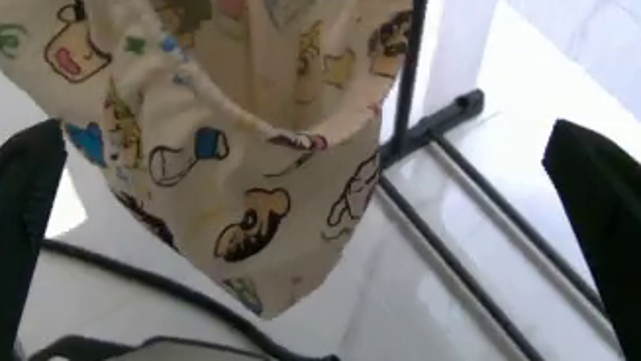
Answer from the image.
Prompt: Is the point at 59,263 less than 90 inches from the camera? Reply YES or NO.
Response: YES

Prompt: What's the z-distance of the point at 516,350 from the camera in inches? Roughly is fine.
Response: The depth is 44 inches.

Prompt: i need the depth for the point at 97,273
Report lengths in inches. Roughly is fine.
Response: That's 39 inches.

